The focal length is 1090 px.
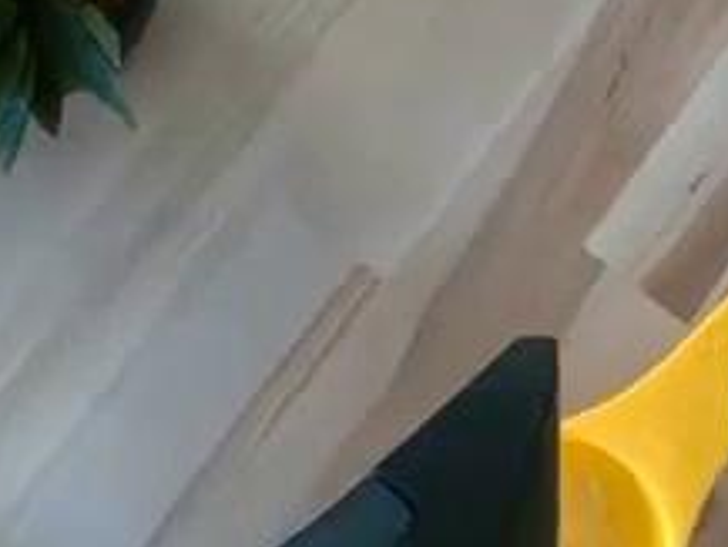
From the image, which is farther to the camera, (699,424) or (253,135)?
(253,135)

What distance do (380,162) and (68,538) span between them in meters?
0.15

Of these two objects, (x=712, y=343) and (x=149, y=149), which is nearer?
(x=712, y=343)

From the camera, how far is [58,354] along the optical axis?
361 millimetres

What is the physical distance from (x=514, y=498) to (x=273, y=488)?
0.29 m

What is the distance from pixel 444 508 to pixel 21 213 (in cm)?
31.6

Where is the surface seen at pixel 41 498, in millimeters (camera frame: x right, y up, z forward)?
(-96, -68, 358)

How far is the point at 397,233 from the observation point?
1.179ft

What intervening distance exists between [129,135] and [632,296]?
17.1cm

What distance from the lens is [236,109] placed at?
1.196ft

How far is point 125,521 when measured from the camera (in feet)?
1.17

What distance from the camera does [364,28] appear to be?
365 millimetres

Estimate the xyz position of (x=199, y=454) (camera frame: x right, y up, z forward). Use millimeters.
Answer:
(-49, -56, 357)

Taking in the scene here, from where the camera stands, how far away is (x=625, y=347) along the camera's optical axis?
353 mm

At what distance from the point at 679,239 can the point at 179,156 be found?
0.17 metres

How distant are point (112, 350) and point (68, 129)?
72 mm

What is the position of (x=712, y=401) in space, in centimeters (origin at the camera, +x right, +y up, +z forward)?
(10.5, -3.9, 31.7)

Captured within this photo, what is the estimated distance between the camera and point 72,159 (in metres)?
0.36

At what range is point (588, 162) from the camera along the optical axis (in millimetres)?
358

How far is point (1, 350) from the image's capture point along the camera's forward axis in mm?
362
